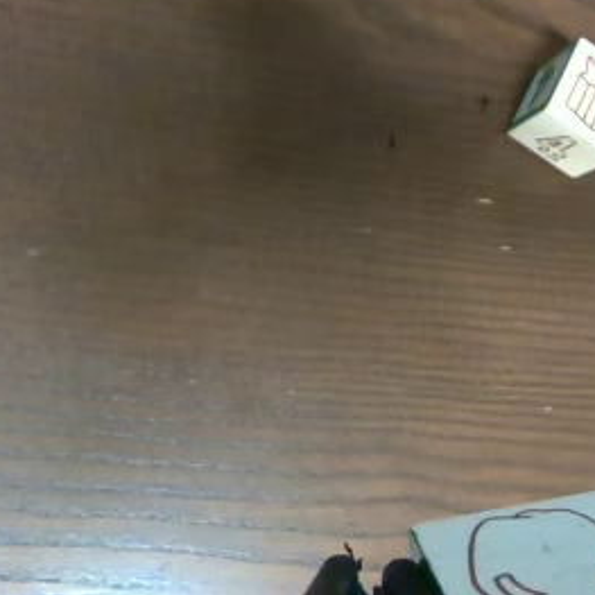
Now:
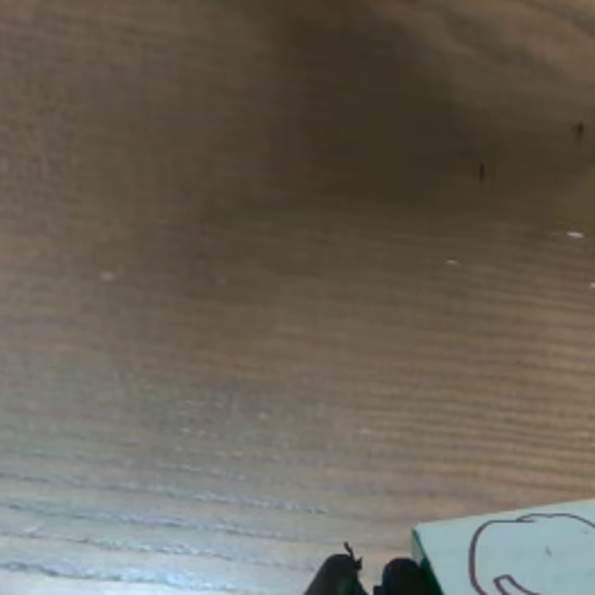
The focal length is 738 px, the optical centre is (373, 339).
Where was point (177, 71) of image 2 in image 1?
[92, 52]
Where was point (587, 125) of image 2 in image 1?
[491, 97]
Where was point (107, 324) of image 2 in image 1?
[33, 299]
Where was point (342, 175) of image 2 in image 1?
[258, 149]
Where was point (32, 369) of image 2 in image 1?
out of view
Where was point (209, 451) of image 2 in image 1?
[140, 417]
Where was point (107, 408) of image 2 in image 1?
[37, 380]
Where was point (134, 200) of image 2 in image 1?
[55, 178]
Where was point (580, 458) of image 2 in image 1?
[498, 410]
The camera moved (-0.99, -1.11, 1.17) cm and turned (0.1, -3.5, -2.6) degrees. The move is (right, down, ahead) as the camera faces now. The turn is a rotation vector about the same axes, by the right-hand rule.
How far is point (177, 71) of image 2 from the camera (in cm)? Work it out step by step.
In image 1: (92, 52)
Lens distortion: small
With the camera's turn undone = (92, 52) rotated by (-0.1, 3.5, 2.6) degrees = (156, 48)
Disparity in y = 48 − 71 = -23 px
Pixels from centre = 48 − 339 = -291 px
Depth = (focal length × move down − pixels from centre × move ahead) ÷ disparity = (738 × (-1.11) − (-291) × 1.17) ÷ (-23) = (-819.18 − (-340.47)) ÷ (-23) = -478.71 ÷ (-23) = 20.8 cm
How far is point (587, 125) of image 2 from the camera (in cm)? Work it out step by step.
In image 1: (491, 97)
Lens distortion: small
With the camera's turn undone = (491, 97) rotated by (-0.1, 3.5, 2.6) degrees = (549, 102)
Disparity in x = 549 − 587 = -38 px
Pixels from centre = 549 − 373 = 176 px
Depth = (focal length × move right − pixels from centre × move ahead) ÷ disparity = (738 × (-0.99) − 176 × 1.17) ÷ (-38) = (-730.62 − 205.92) ÷ (-38) = -936.54 ÷ (-38) = 24.6 cm
